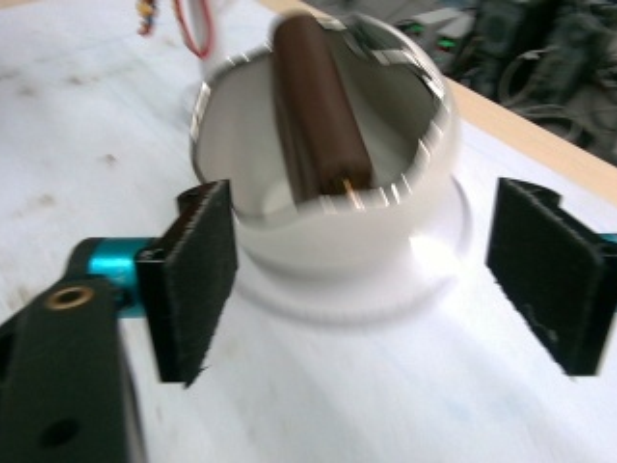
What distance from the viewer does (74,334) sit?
0.064m

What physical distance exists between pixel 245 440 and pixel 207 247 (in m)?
0.131

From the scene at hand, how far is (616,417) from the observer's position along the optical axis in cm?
19.4

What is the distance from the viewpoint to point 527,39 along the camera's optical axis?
1.354 m

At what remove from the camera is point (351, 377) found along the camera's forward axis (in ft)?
0.679

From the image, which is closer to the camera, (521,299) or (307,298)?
(521,299)

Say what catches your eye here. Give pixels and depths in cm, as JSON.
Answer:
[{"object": "brown cylinder", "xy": [315, 107], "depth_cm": 17.7}, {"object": "bowl", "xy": [332, 240], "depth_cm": 17.1}]

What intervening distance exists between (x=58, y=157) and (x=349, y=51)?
0.229 m

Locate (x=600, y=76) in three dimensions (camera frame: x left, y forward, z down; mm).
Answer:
(-1115, 1533, -593)

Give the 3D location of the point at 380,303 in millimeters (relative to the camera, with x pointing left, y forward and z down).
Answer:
(-38, 220, 38)

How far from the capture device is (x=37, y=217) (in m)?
0.274

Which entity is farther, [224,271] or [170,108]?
[170,108]

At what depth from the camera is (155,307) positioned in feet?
0.256

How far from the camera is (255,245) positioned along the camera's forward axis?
0.197 meters

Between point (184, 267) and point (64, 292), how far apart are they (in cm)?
2.0

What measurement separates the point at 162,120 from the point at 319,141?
0.711 ft

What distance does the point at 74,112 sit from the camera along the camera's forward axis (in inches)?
13.68

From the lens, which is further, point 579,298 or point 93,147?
point 93,147
